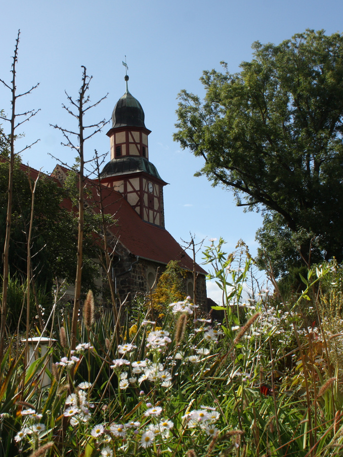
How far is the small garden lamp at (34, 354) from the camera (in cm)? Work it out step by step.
Edge pixels: (46, 336), (41, 387)
Physical span ≈ 26.6 cm
Apparent span = √((46 - 41)² + (387 - 336)²) = 51 px
Focal length ≈ 560 px
Distance from the camera = focal length · physical span / apparent span = 560 · 26.6 / 51 = 292.1 cm
